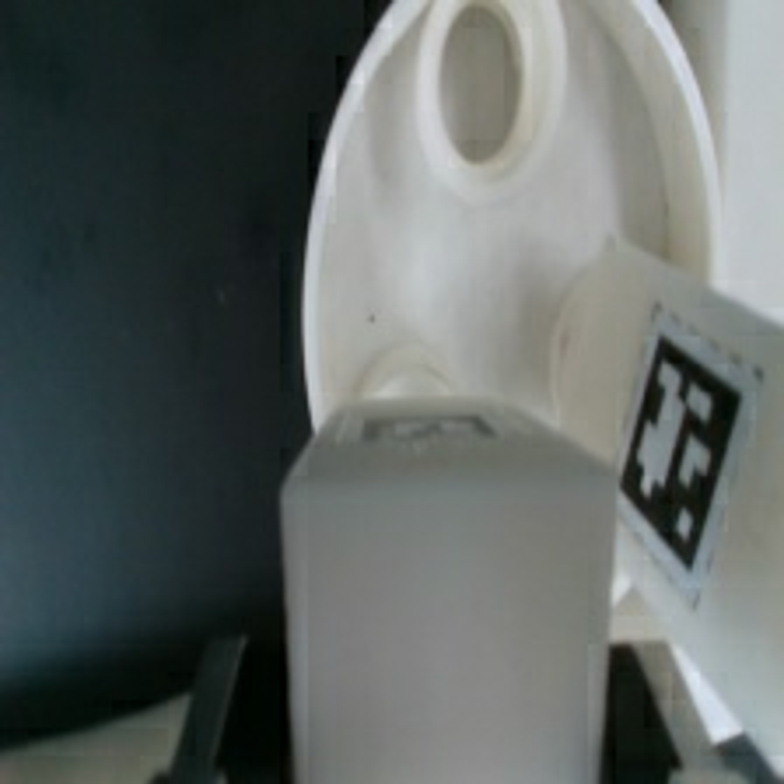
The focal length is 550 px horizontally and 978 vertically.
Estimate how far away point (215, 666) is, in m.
0.079
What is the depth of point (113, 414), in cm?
16.0
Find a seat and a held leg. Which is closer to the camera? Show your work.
Seat: at (393, 264), depth ≈ 15.5 cm
Held leg: at (435, 579), depth ≈ 6.6 cm
Compare the depths: 6.6 < 15.5
Answer: held leg
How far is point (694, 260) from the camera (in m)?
0.139
